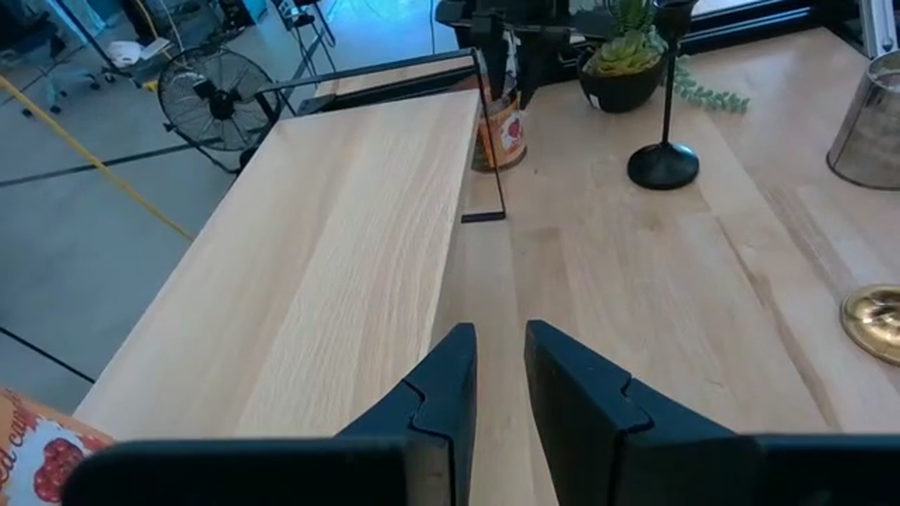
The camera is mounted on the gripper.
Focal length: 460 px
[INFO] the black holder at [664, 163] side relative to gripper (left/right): right
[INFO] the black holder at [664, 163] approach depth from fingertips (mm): 371
